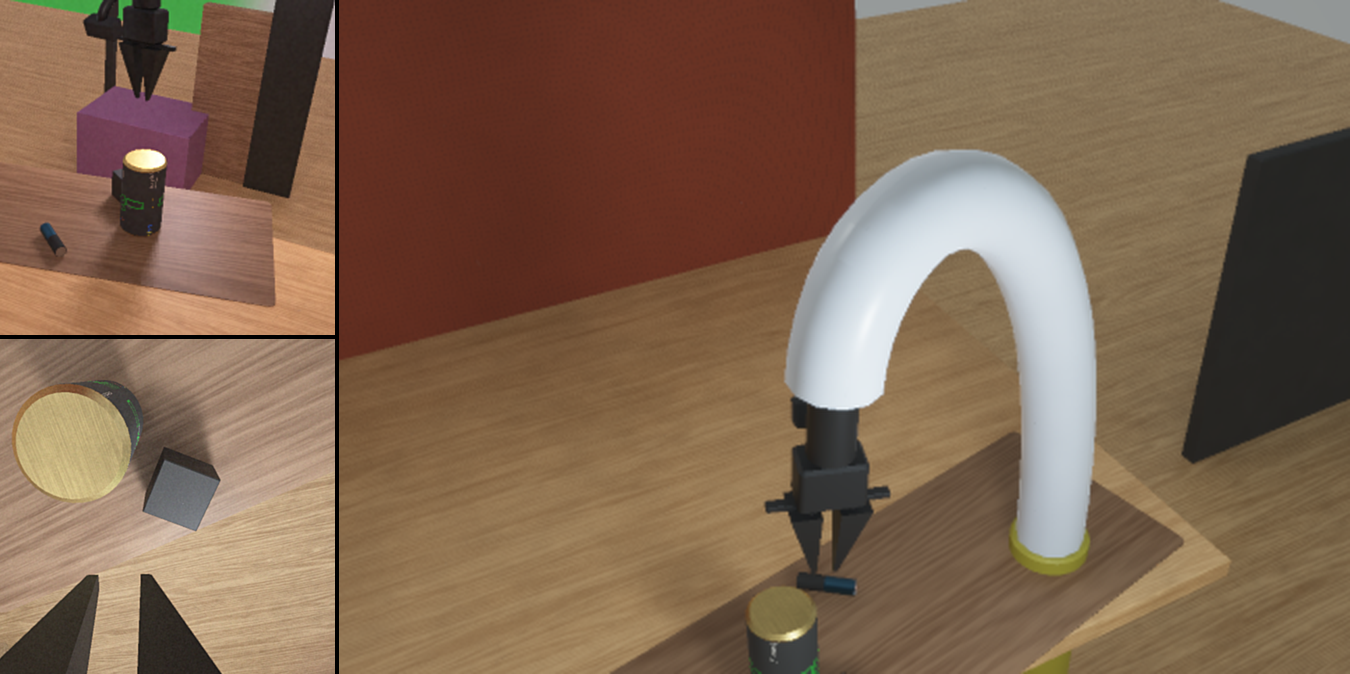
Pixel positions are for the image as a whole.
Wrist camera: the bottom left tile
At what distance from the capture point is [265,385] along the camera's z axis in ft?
0.93

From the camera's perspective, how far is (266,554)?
1352 millimetres

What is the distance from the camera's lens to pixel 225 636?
1498 mm

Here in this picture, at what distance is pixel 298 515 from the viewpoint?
50.84 inches

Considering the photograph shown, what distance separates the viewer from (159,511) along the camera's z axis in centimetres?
27.3

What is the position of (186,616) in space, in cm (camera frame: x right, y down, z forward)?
(8.0, 46.7, 146.0)

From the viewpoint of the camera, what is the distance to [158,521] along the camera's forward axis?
32.8cm

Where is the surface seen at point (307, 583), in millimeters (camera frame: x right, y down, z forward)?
(555, 305, 1400)

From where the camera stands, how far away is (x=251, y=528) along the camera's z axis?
131.1cm

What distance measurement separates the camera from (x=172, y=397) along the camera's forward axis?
0.29m

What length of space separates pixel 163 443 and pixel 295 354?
0.416 ft

